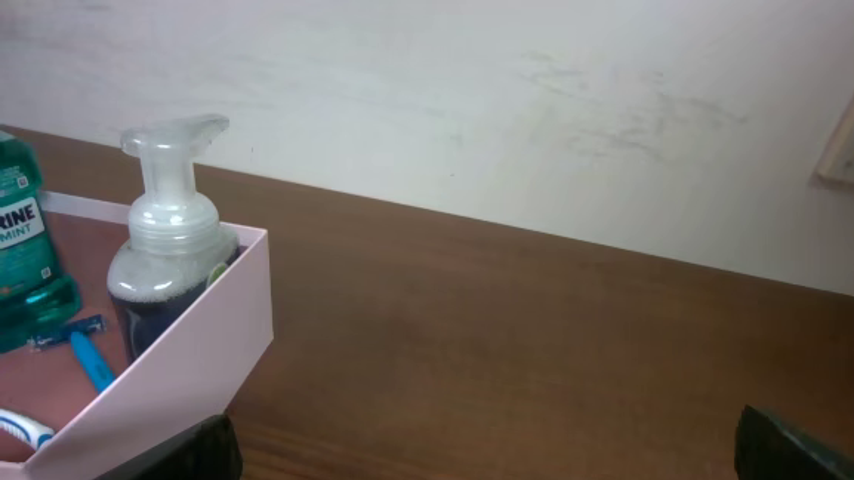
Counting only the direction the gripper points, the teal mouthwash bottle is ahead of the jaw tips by 21.0 centimeters.
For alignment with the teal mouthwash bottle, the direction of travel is left.
